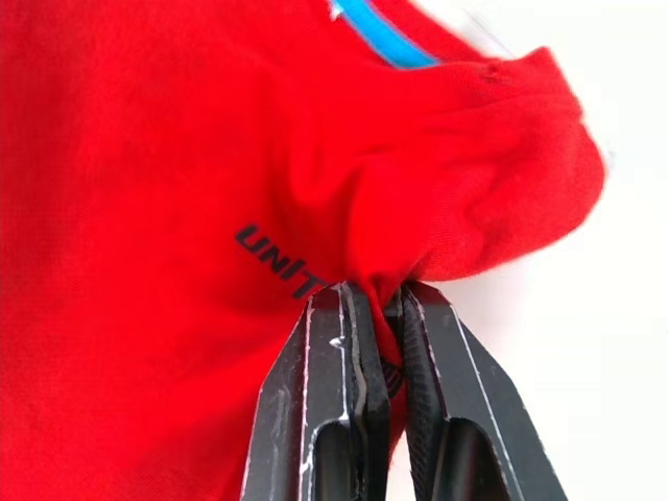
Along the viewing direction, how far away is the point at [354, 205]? 3.7 in
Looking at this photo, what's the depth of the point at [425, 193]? 3.6 in
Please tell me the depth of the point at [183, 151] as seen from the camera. 4.1 in
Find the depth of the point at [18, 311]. 4.0 in
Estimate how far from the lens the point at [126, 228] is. 4.1 in
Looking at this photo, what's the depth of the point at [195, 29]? 3.9 in
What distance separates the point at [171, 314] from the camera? 4.2 in
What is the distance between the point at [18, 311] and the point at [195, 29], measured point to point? 3.3 in
